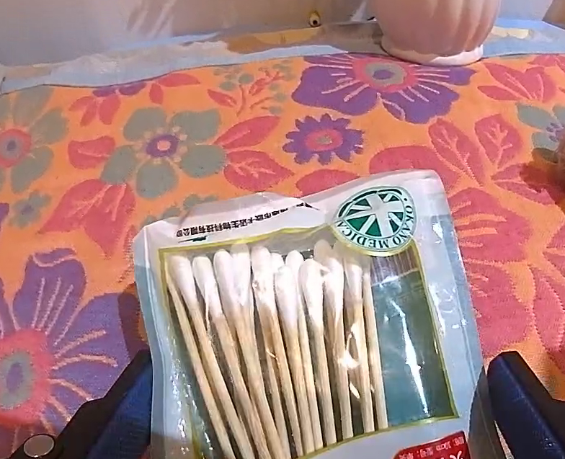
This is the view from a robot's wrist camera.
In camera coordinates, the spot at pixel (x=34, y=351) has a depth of 0.145 meters.
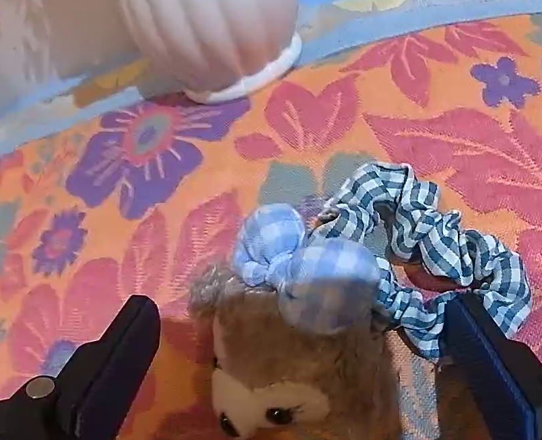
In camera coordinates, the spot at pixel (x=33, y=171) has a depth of 0.246 meters.
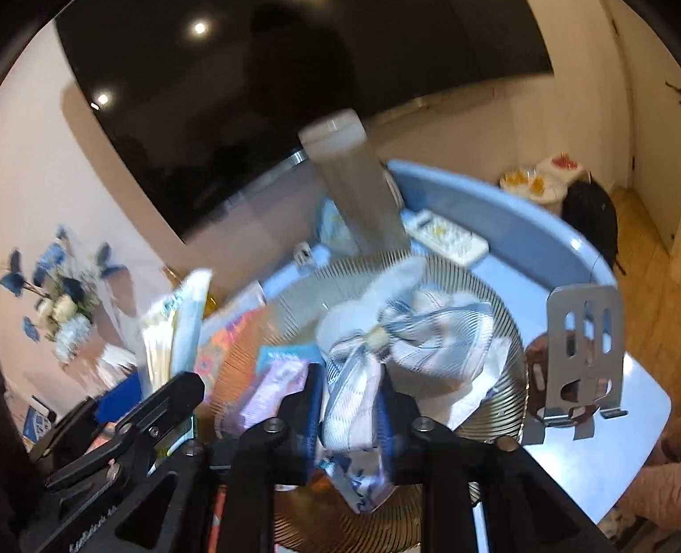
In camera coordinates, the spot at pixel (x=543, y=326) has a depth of 0.215 meters.
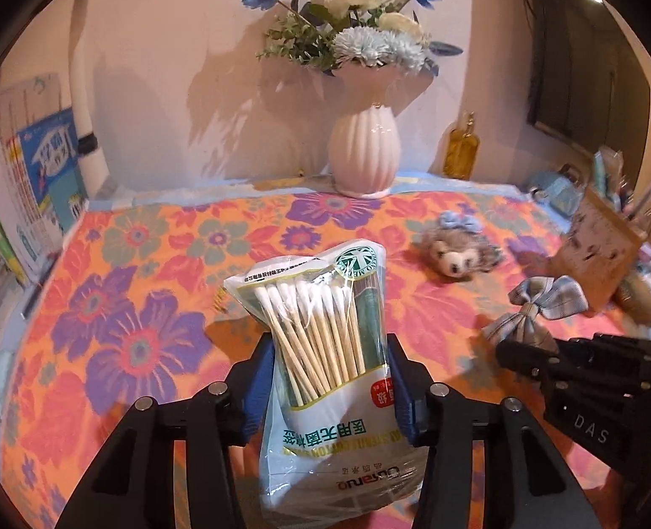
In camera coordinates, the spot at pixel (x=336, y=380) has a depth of 0.098 meters.
